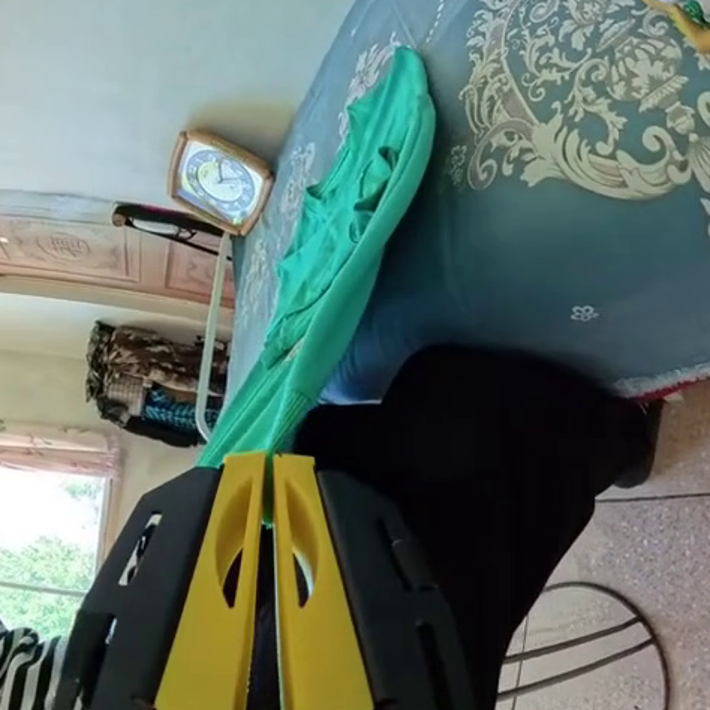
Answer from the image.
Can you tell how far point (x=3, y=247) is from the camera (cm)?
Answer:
Somewhere near 171.0 cm.
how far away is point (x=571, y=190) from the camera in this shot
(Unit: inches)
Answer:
Its depth is about 10.9 in.
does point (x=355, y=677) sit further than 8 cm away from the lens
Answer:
No
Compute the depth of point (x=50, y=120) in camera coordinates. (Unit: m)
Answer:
It's about 1.061 m away.
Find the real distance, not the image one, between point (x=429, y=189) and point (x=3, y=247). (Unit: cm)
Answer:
Estimated: 230.2 cm.
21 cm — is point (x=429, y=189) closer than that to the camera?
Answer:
No
